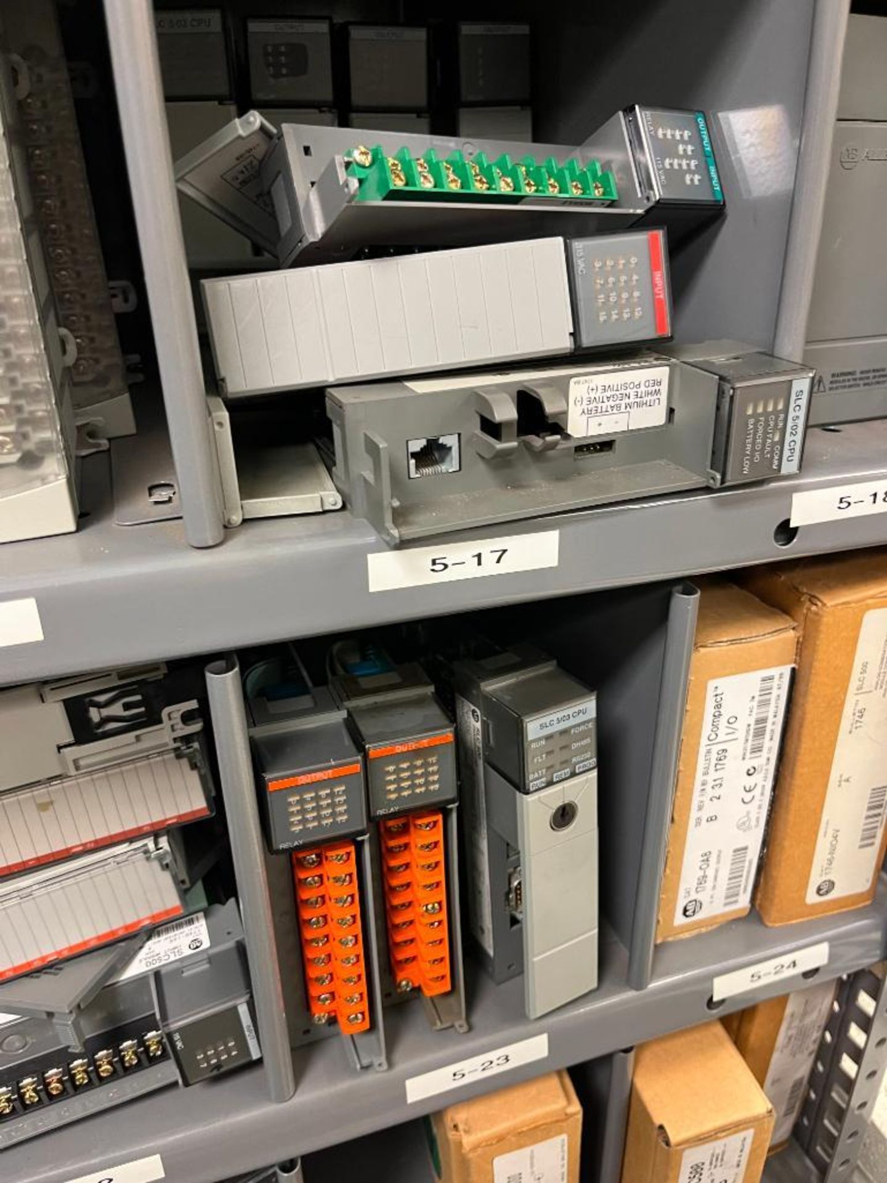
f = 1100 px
End to end, the gray plastic module housing at column 531, row 822 spans about 153mm.
End to end, the orange terminal block at column 332, row 936 spans about 76mm.
From one end to the other, the cardboard box at column 724, row 757 is roughly 150mm.
The span of the orange terminal block at column 332, row 936 from edge to edge is 24mm.
From the lens, the cardboard box at column 724, row 757 is about 481mm away.
When the green terminal block at column 475, row 177 and the orange terminal block at column 332, row 936 are compared by camera distance, the farther is the orange terminal block.
Based on the photo, the length of the green terminal block at column 475, row 177 is estimated at 90mm.
